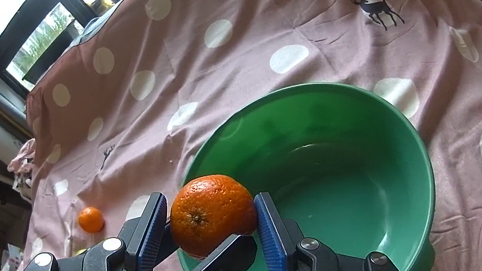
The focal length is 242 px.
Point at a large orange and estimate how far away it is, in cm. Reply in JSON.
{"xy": [209, 216], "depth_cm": 10.1}
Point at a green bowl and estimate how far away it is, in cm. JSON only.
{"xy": [349, 119], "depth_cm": 20.2}
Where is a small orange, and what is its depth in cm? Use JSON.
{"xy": [91, 220], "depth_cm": 35.4}
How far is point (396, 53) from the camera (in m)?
0.259
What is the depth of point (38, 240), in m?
0.455
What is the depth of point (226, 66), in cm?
43.3
